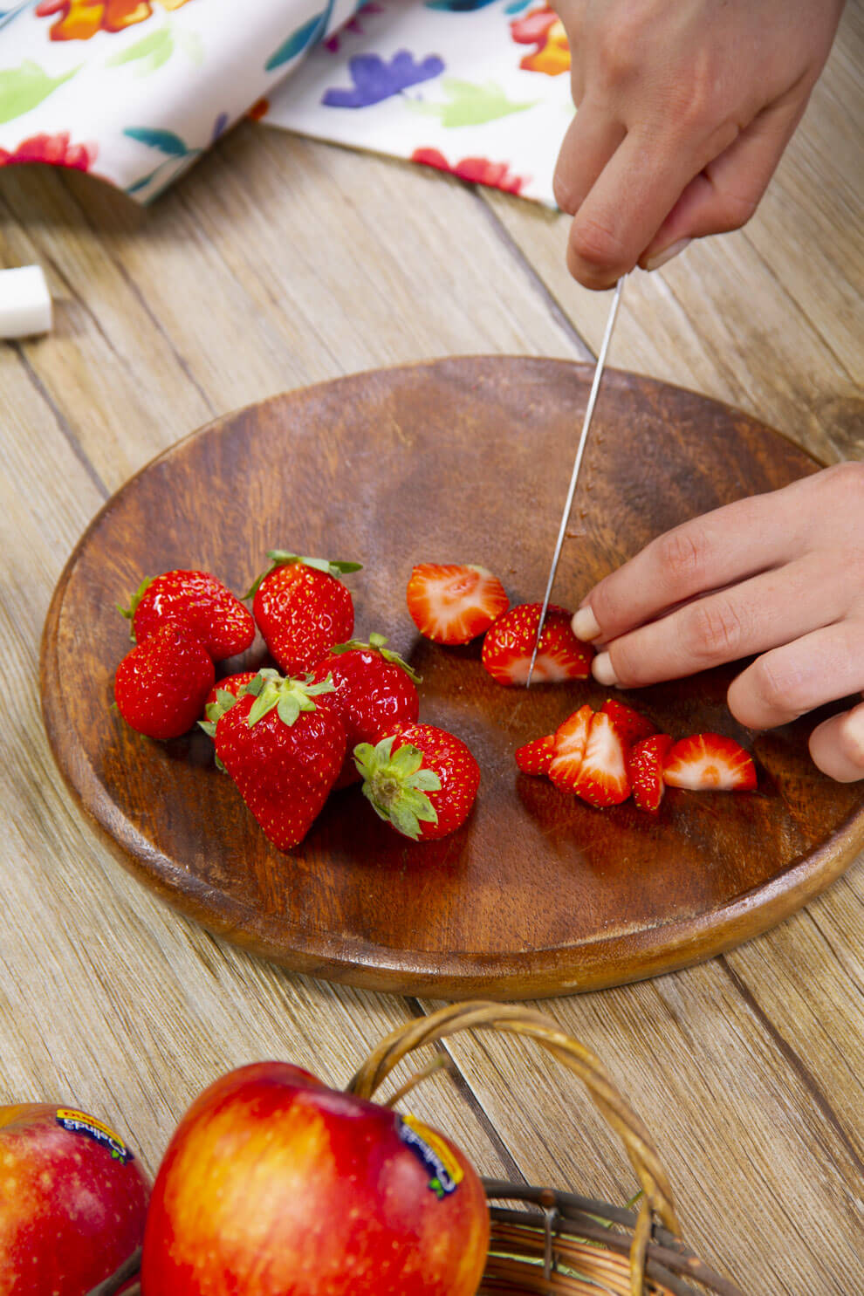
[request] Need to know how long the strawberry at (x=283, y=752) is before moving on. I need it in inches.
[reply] roughly 1.8 inches
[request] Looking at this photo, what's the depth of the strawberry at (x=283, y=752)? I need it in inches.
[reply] roughly 18.8 inches
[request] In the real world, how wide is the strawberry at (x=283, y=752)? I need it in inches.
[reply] roughly 1.3 inches
